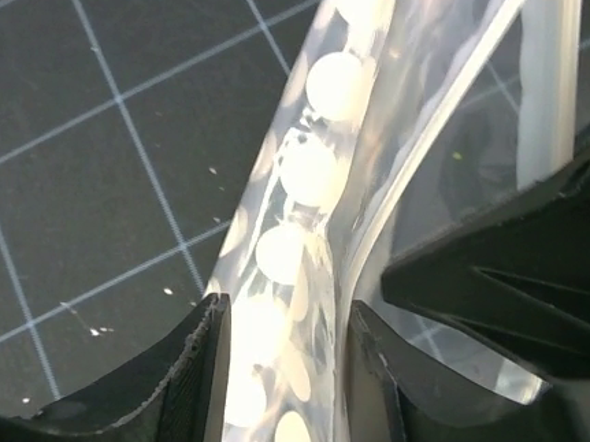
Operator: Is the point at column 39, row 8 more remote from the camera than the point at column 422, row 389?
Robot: yep
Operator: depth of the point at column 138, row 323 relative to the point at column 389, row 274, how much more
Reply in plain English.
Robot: My estimate is 14.0 cm.
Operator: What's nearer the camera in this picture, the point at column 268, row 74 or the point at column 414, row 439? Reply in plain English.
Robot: That would be the point at column 414, row 439.
